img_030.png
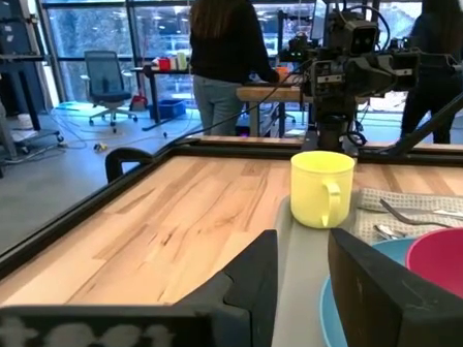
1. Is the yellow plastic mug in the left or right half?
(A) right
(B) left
A
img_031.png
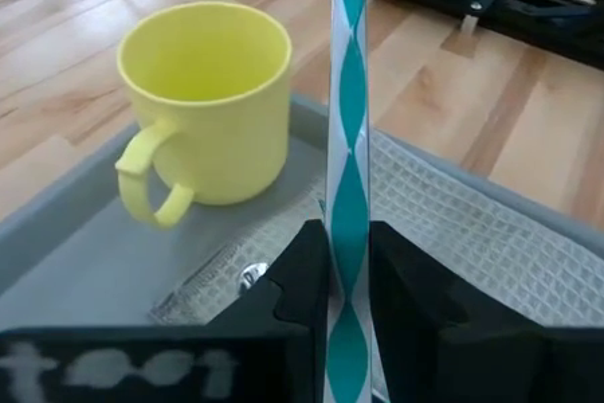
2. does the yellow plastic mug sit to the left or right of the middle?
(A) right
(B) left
B
